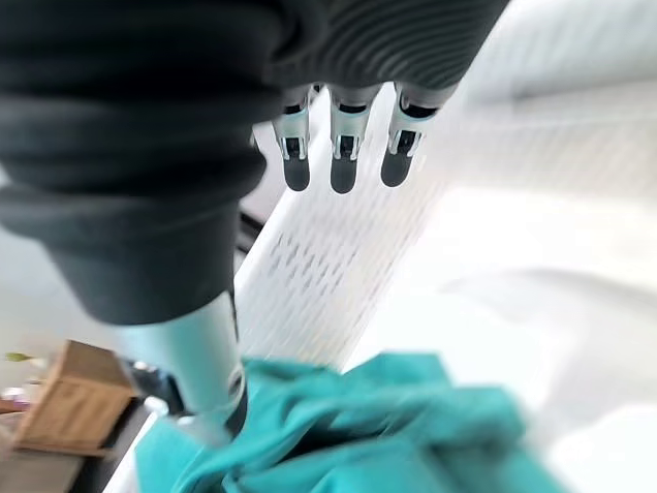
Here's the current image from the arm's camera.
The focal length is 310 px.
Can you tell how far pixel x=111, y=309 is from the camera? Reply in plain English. Along the camera's viewing axis, pixel x=111, y=309 is 2.4 inches out.
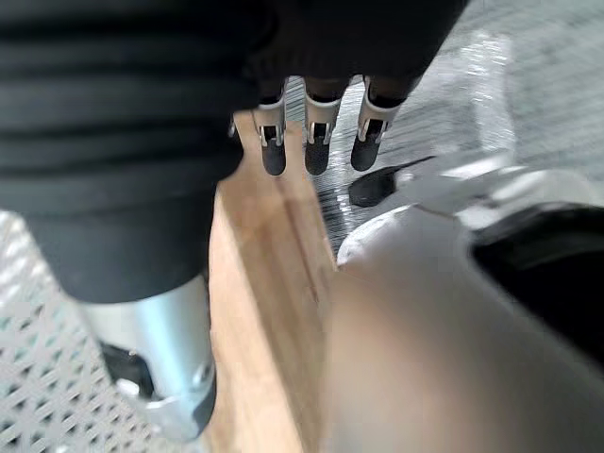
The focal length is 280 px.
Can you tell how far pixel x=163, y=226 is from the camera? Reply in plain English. Along the camera's viewing axis, pixel x=163, y=226 is 2.4 inches out.
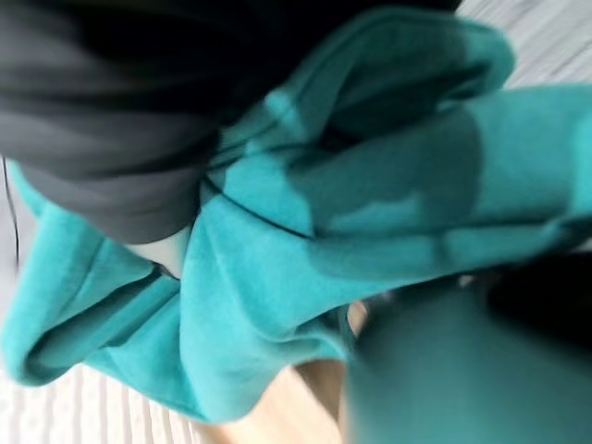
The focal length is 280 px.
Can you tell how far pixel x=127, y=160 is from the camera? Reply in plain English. Along the camera's viewing axis, pixel x=127, y=160 is 2.4 inches out.
